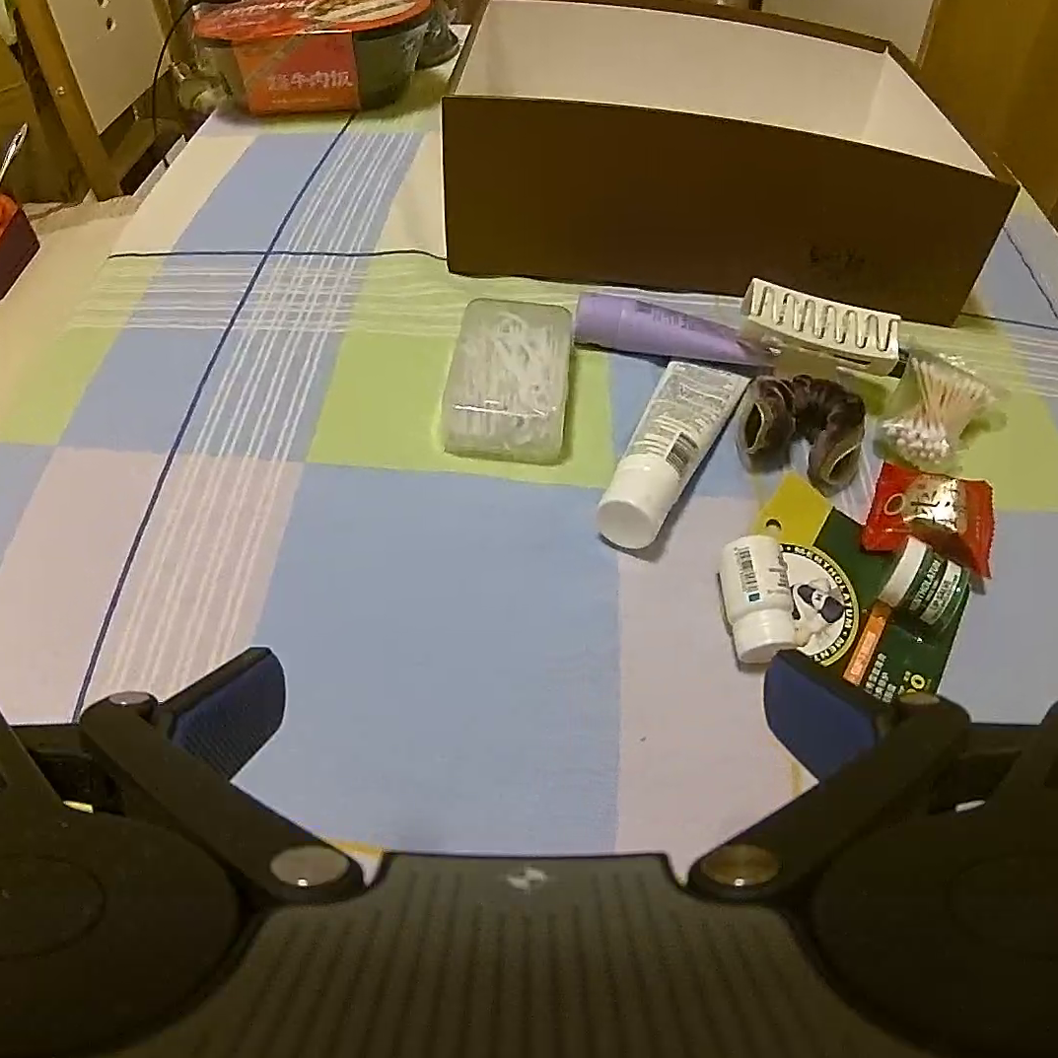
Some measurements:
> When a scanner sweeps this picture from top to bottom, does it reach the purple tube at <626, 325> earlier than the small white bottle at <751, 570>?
yes
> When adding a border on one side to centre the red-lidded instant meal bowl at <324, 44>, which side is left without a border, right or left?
right
